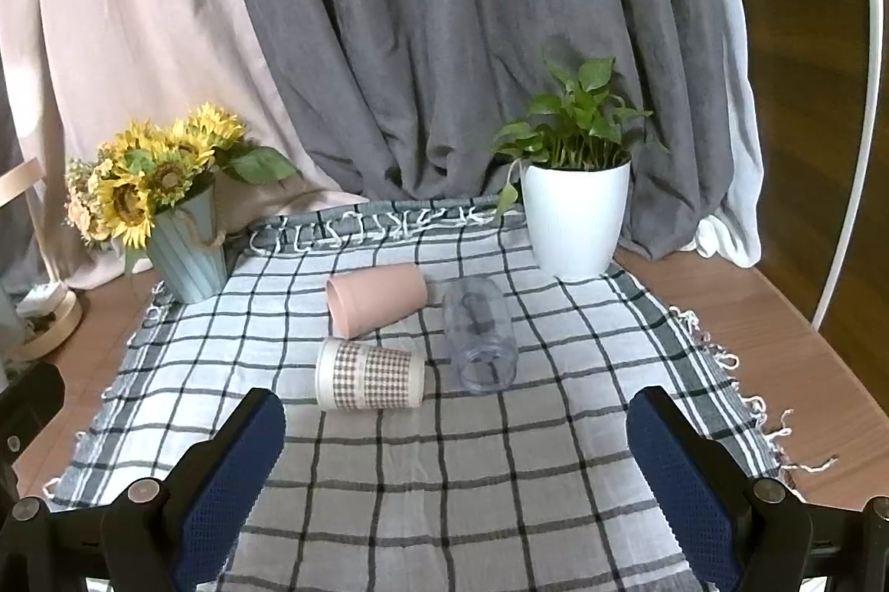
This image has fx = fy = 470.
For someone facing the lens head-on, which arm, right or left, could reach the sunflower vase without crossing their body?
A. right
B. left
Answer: A
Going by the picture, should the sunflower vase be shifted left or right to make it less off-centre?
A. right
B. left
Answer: A
